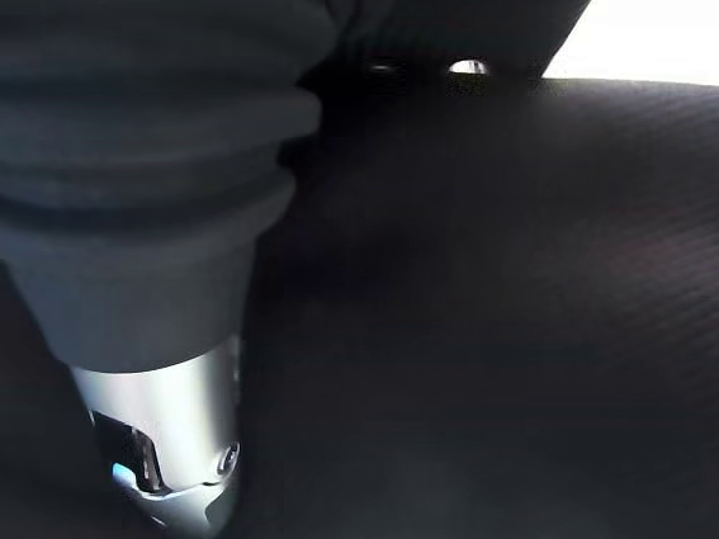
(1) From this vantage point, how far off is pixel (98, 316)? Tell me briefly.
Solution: It's 7.7 centimeters away.
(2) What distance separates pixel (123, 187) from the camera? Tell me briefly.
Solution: 6.6 centimeters from the camera.
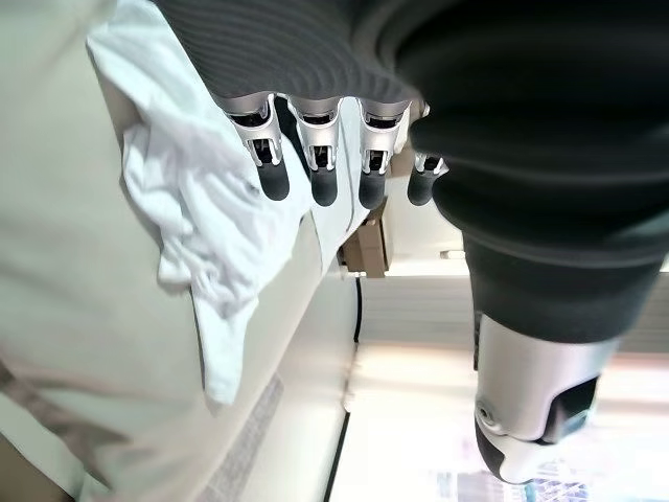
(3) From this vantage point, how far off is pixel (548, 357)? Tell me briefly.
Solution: It's 7.0 centimeters away.
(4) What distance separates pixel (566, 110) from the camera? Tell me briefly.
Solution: 4.7 centimeters from the camera.
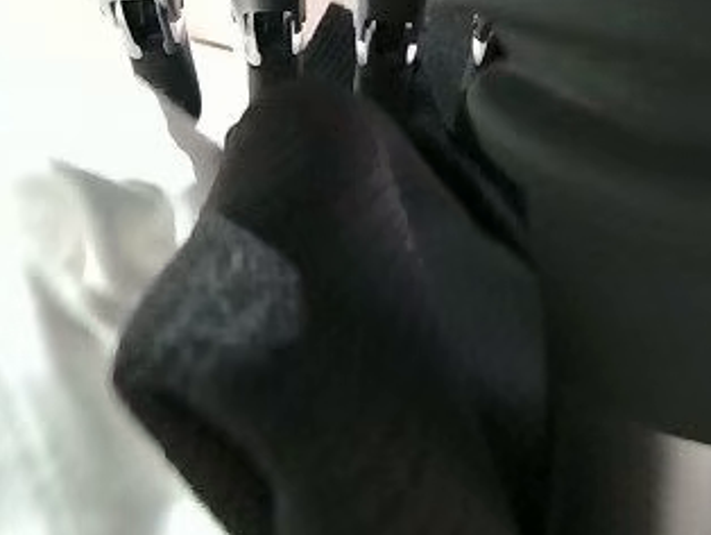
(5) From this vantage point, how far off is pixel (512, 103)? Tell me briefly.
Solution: It's 6.4 centimeters away.
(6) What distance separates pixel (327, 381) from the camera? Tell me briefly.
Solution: 7.7 centimeters from the camera.
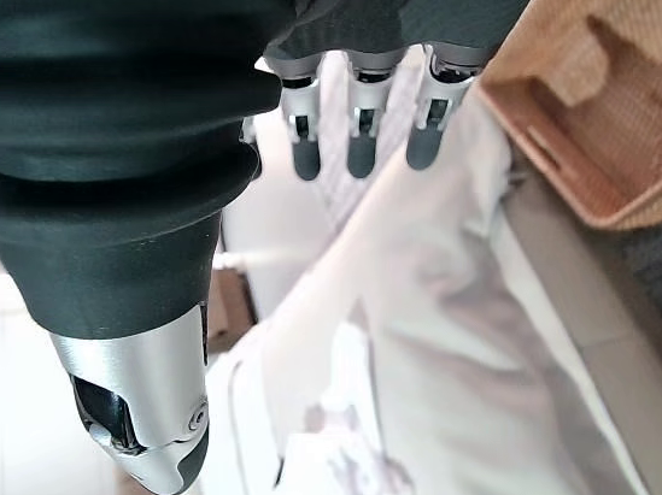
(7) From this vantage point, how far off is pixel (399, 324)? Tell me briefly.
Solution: It's 46.7 centimeters away.
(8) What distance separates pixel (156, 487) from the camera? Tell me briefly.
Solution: 8.7 centimeters from the camera.
